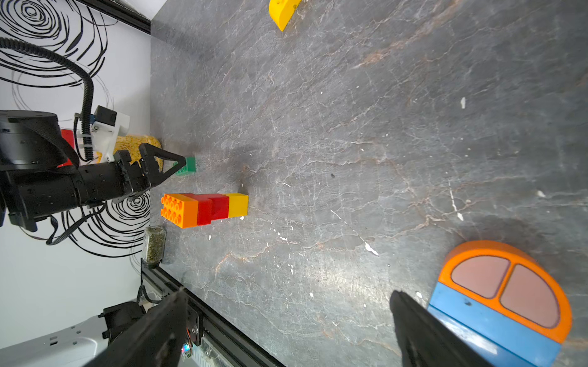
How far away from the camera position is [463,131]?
18.0 centimetres

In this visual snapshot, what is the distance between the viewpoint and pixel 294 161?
0.29m

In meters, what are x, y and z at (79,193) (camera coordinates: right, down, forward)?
(-0.301, 0.013, 0.287)

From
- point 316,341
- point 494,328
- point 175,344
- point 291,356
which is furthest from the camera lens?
point 291,356

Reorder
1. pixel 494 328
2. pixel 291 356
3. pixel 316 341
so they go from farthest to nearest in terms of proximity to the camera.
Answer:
1. pixel 291 356
2. pixel 316 341
3. pixel 494 328

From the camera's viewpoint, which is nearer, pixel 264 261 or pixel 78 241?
pixel 264 261

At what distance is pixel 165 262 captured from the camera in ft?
1.89

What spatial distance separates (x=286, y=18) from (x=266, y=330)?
43.4cm

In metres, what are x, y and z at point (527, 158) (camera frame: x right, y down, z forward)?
(0.171, -0.017, 0.157)

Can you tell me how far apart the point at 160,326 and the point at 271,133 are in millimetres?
273

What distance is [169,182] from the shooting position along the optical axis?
21.94 inches

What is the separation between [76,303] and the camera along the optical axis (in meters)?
0.58

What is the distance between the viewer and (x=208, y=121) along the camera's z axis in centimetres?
43.1

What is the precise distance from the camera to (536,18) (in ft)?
0.51

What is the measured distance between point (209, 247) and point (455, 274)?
410 millimetres

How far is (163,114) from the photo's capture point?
583 millimetres

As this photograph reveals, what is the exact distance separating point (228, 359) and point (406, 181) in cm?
42.3

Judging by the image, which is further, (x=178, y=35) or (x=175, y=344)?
(x=178, y=35)

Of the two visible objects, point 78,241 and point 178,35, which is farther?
point 78,241

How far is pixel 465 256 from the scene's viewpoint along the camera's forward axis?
15.5cm

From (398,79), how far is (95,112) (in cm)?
44.4

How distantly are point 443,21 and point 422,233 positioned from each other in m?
0.18

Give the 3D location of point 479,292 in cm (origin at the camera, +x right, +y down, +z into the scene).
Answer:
(13.0, 7.1, 14.9)
